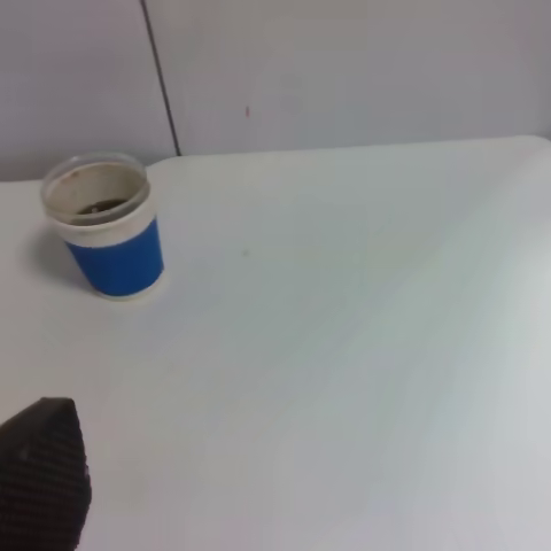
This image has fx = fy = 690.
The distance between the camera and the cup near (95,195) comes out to 51.9 cm.
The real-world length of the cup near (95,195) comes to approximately 11.2 cm.
